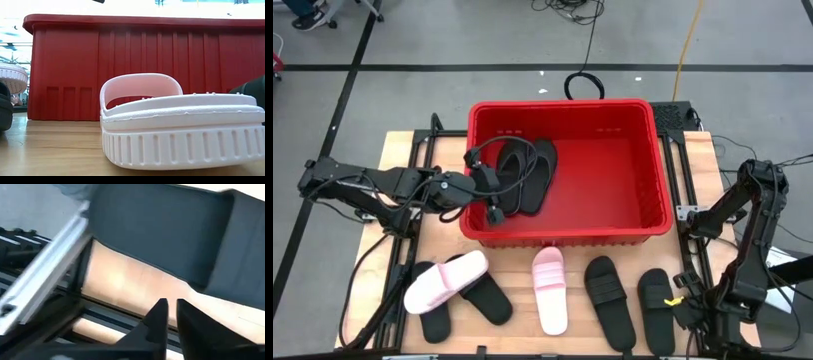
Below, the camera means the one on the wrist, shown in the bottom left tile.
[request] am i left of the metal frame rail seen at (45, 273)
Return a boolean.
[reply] false
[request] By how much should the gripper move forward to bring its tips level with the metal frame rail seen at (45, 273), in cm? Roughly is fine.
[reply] In the pointing direction, the distance still to close between the jaws and the metal frame rail seen at (45, 273) is 5 cm.
